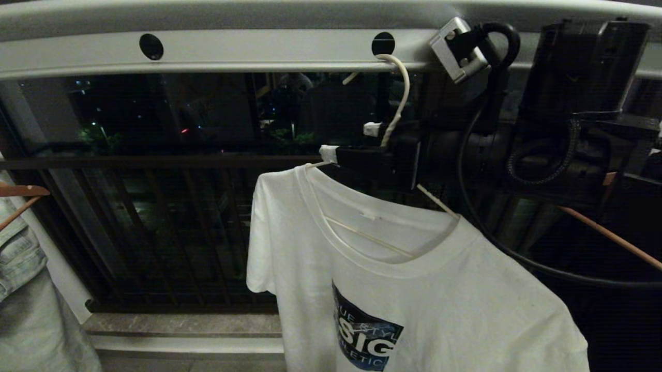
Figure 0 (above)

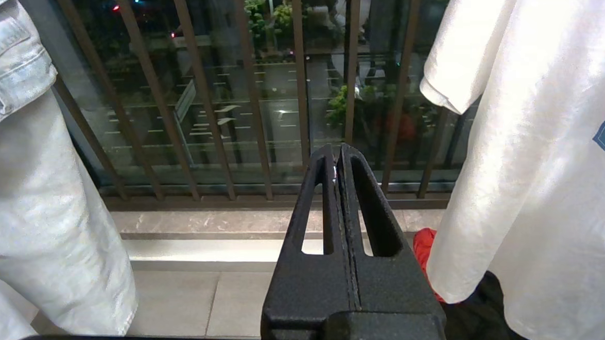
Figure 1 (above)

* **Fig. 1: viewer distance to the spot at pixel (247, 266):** 1.299 m
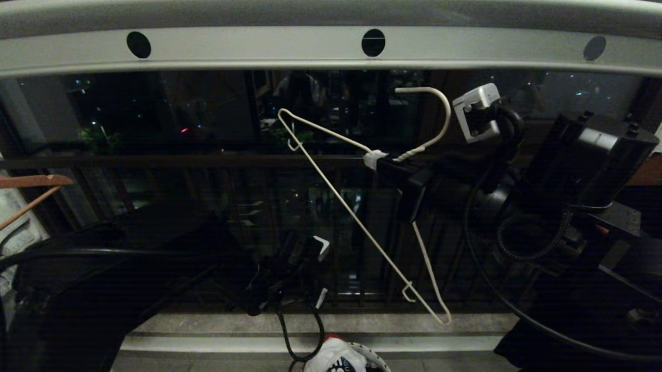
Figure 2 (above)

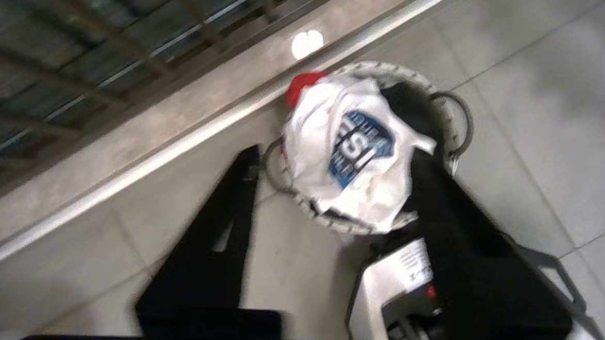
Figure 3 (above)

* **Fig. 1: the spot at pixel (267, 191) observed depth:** 1.215 m
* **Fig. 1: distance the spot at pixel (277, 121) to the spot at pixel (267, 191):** 0.294 m
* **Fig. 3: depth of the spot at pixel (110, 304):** 1.093 m
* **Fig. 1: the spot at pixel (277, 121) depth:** 1.031 m
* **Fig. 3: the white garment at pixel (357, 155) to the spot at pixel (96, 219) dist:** 0.922 m
